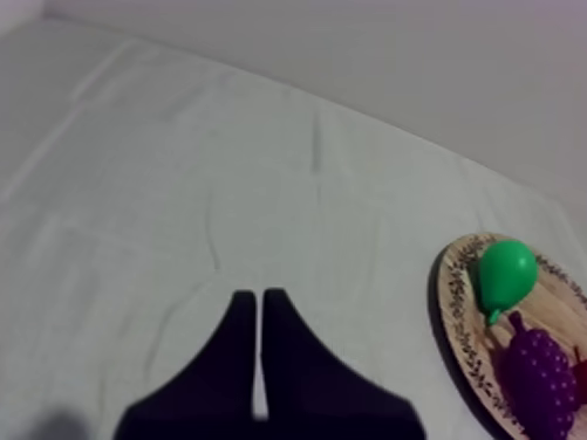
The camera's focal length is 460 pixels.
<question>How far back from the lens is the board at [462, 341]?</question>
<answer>0.375m or so.</answer>
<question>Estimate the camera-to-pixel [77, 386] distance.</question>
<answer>0.259m.</answer>
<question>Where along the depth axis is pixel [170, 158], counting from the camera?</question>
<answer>0.452m or so.</answer>
